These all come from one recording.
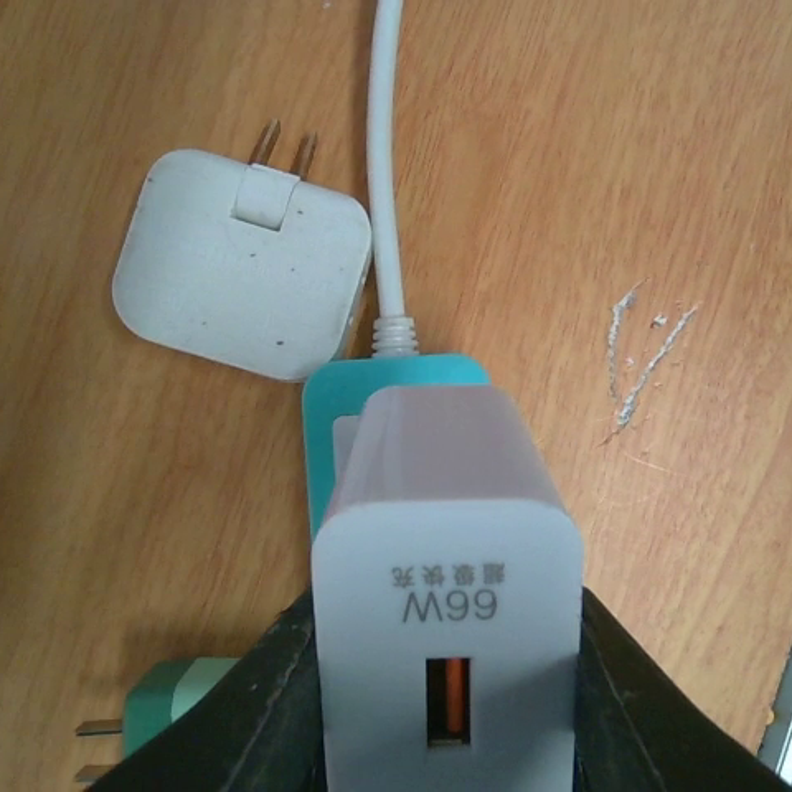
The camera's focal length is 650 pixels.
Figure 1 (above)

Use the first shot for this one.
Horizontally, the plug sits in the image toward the left.
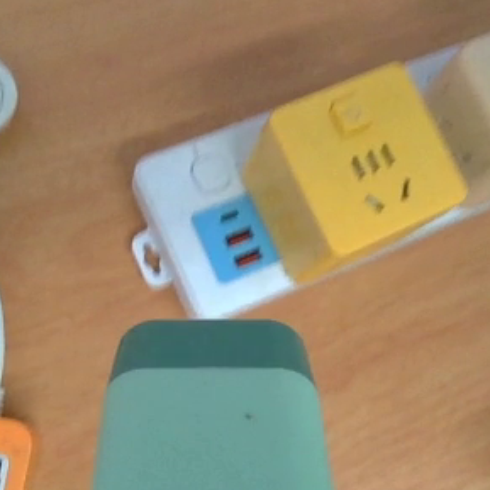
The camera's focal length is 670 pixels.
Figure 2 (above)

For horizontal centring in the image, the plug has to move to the left.
